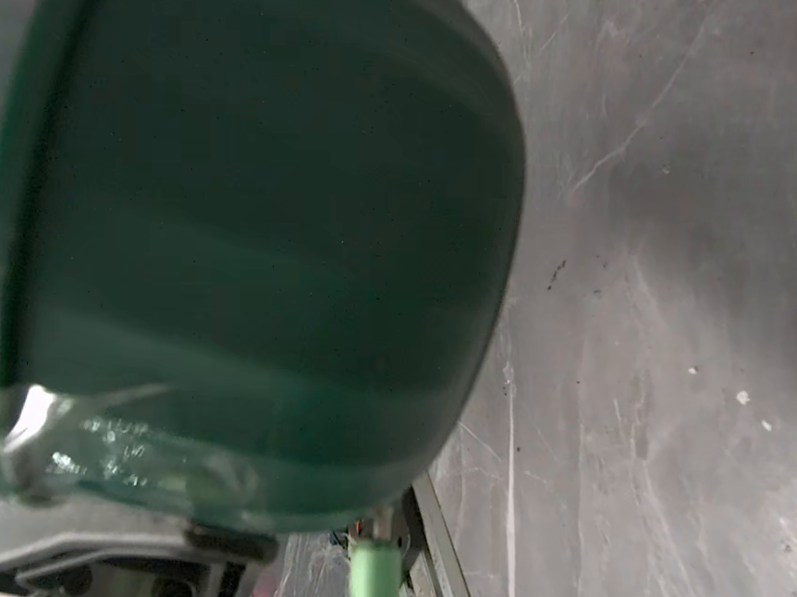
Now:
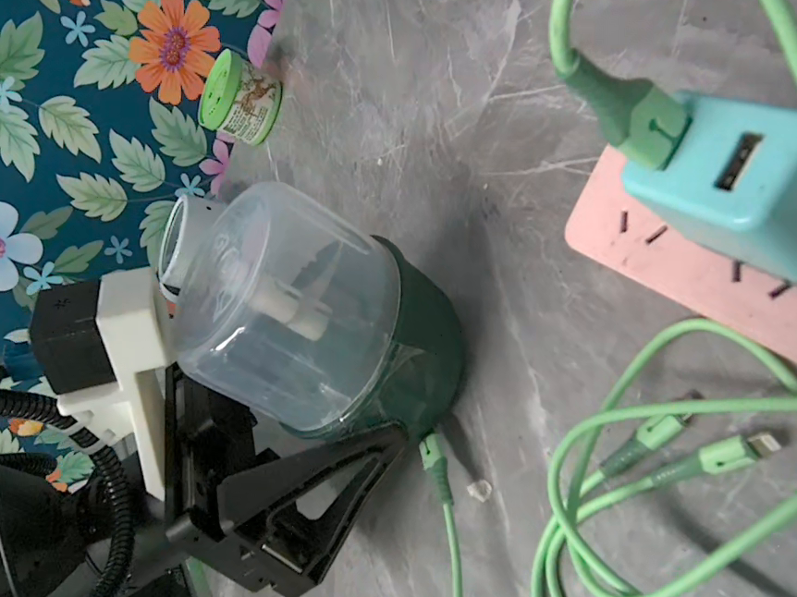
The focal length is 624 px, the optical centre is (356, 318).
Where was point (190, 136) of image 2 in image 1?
out of view
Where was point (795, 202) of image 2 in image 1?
out of view
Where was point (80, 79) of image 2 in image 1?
out of view
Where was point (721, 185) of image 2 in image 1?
out of view
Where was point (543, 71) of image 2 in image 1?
out of view
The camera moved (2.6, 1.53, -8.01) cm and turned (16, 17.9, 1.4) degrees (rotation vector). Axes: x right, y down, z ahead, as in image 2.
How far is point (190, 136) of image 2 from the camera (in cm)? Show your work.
In image 1: out of view, so can't triangulate
Depth ~ 69.5 cm
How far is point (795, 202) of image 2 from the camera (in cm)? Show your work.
In image 1: out of view, so can't triangulate
Depth ~ 12.7 cm
